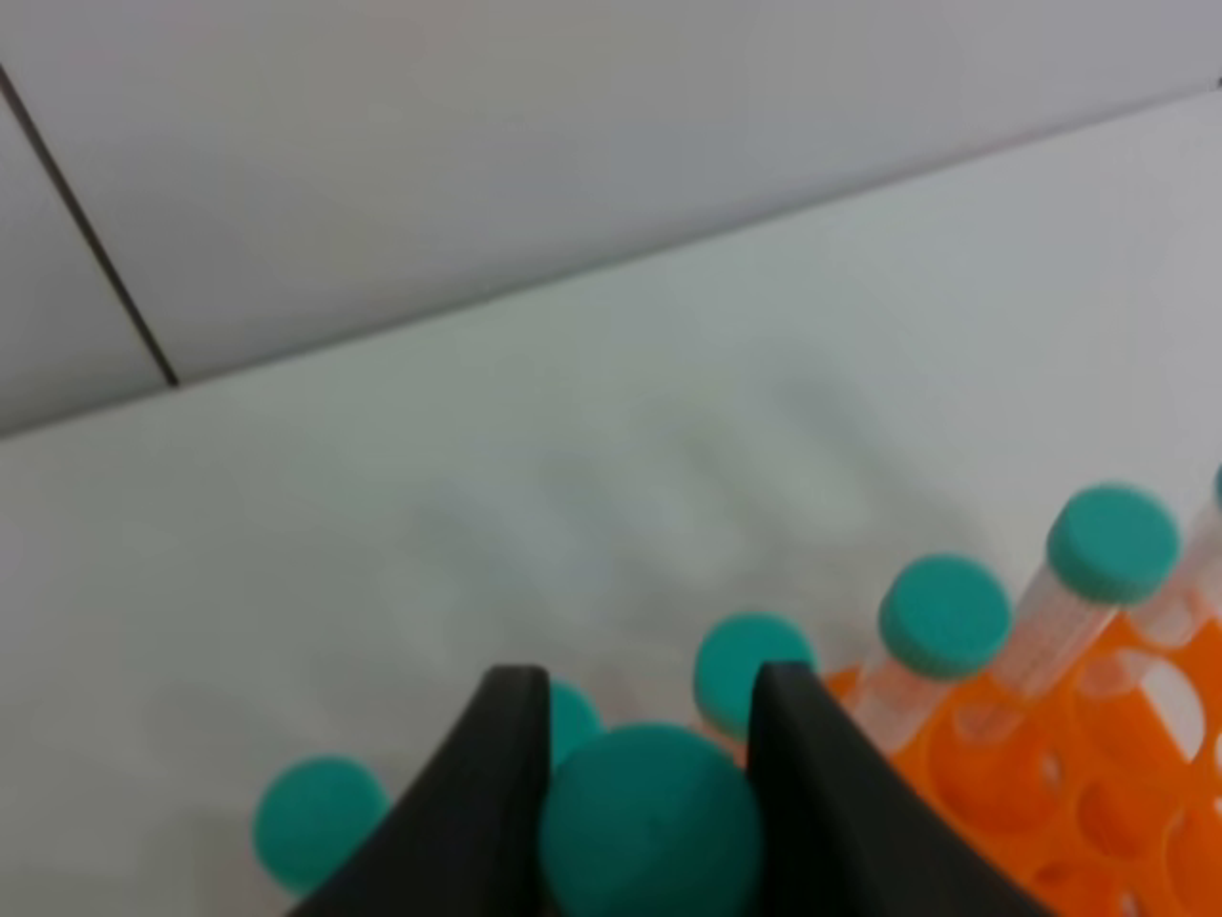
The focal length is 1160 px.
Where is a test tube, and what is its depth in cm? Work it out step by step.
Position in the image: (944, 612)
Edge pixels: (881, 606), (955, 680)
Size in pixels = √((955 − 881)² + (680 − 606)²) = 105 px
Actual size ≈ 1.7 cm
Distance from the camera = focal length × actual size / size in pixels = 1160 × 1.7 / 105 = 18.8 cm
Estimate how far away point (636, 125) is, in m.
0.350
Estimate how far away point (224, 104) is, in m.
0.301
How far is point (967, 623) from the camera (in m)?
0.193
